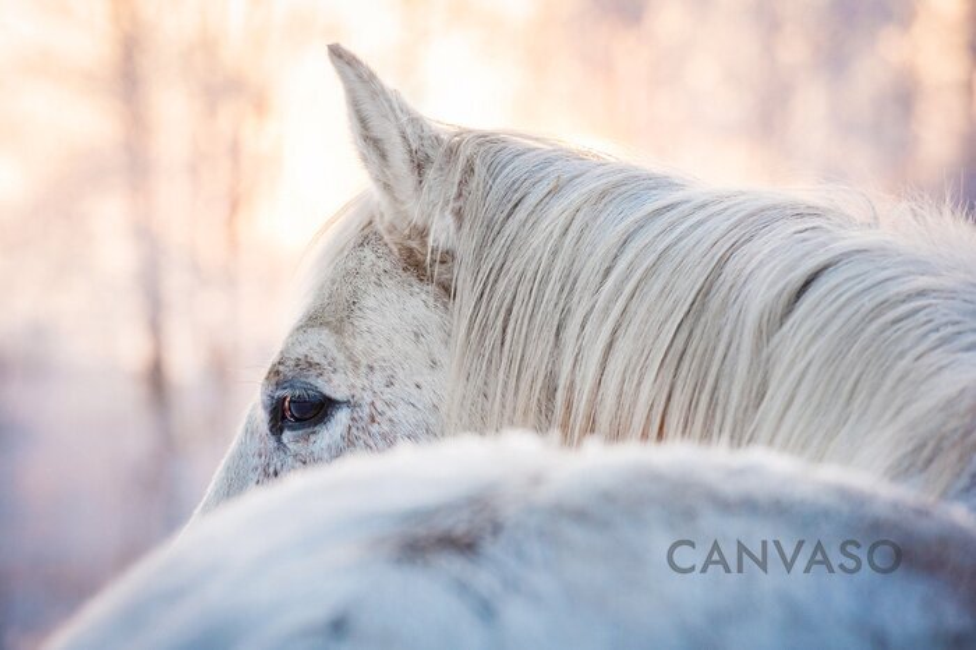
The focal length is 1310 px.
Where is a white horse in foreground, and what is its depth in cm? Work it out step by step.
Pixel: (618, 314)
Edge pixels: (317, 292), (975, 336)
Apparent size = sqrt((975 - 317)^2 + (336 - 292)^2) = 659 px
True size ≈ 56.0 cm
Depth = focal length * true size / apparent size = 1310 * 56.0 / 659 = 111.3 cm
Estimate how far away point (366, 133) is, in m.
1.233
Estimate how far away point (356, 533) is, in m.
0.688
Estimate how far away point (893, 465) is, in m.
0.831
